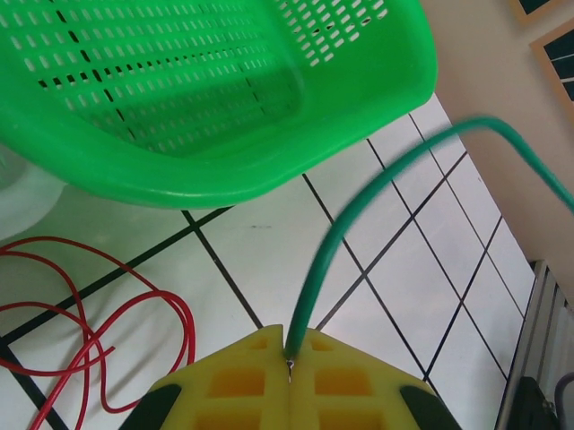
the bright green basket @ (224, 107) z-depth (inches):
9.4
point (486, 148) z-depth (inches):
19.8
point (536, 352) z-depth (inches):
16.5
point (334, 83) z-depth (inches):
10.9
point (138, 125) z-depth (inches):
7.8
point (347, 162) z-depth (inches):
12.0
